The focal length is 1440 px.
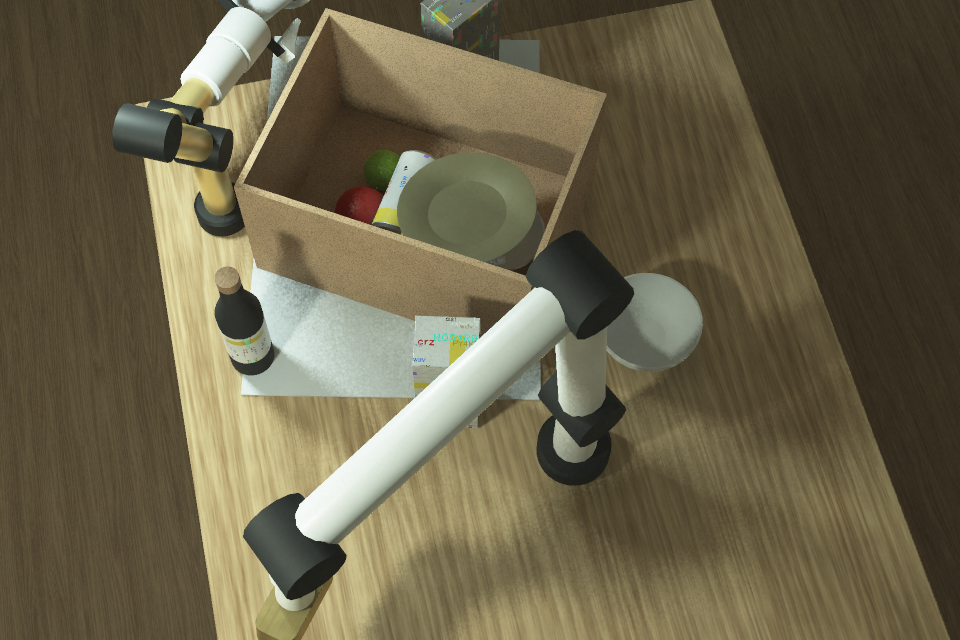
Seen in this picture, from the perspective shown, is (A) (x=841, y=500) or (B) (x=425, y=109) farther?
(B) (x=425, y=109)

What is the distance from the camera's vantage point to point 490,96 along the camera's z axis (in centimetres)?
197.9

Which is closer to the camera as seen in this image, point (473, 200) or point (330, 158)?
point (473, 200)

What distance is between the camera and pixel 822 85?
3.101m

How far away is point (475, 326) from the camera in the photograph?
176.9cm

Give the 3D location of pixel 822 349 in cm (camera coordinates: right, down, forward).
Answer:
(47.0, 4.1, 198.0)

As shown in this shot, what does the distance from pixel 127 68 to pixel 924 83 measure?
5.634 feet

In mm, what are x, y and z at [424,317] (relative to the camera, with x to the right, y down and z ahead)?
(-68, -3, 1774)

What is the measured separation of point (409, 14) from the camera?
125.03 inches

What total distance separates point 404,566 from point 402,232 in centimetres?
43.5

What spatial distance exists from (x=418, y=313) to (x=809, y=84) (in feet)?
4.828

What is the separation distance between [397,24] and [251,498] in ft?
5.118

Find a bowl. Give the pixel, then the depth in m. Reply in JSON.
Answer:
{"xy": [655, 325], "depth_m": 1.990}

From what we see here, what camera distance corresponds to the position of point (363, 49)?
1.990 metres

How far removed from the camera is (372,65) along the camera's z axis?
79.40 inches

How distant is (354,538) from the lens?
186.0 centimetres

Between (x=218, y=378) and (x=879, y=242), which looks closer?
(x=218, y=378)

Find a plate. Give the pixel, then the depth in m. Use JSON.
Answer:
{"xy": [468, 205], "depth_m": 1.935}

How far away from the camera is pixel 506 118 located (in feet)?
6.604
